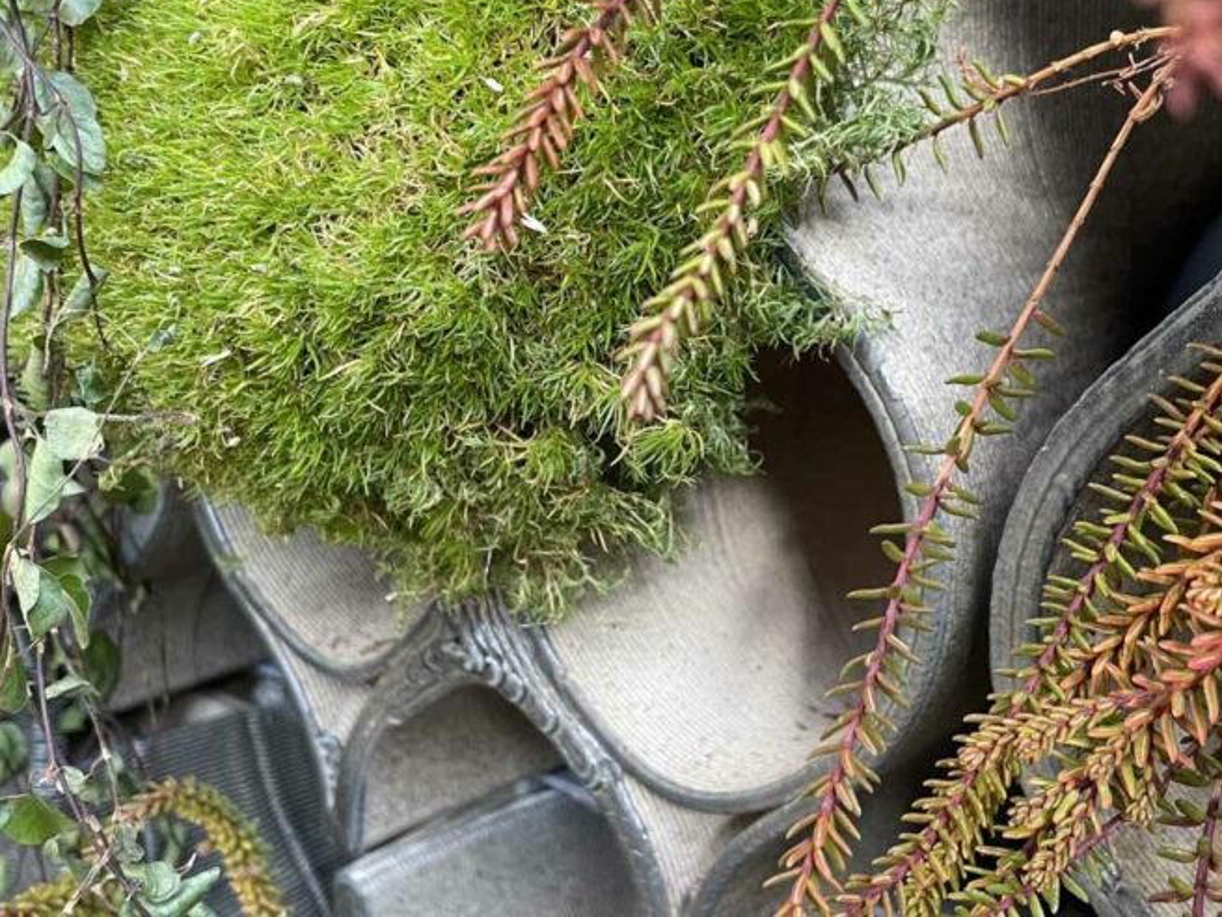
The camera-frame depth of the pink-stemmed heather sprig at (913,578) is 458 mm.
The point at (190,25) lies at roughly 526 mm from the camera.
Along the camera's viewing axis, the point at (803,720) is 634 mm out.
